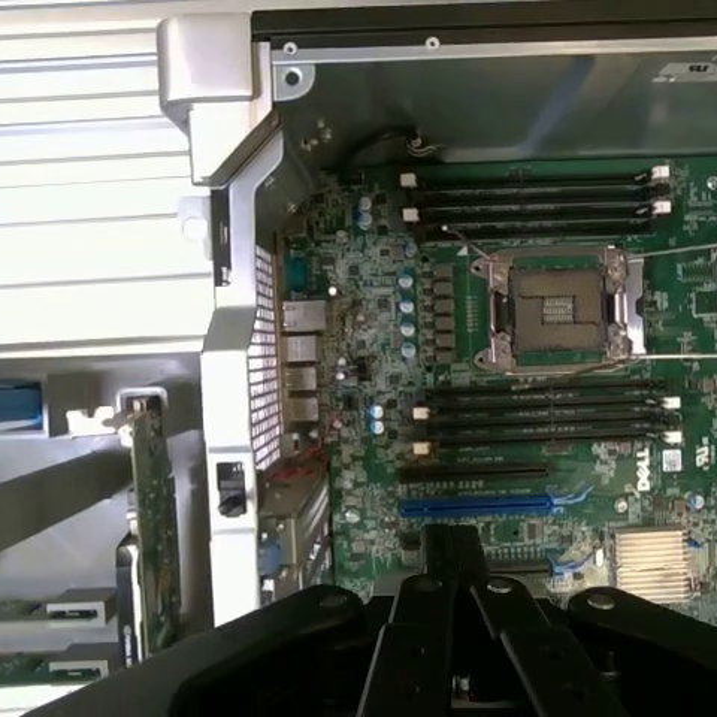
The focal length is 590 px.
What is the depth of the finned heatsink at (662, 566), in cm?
36.2
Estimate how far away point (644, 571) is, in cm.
35.6
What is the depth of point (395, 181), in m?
0.354
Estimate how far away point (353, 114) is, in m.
0.278
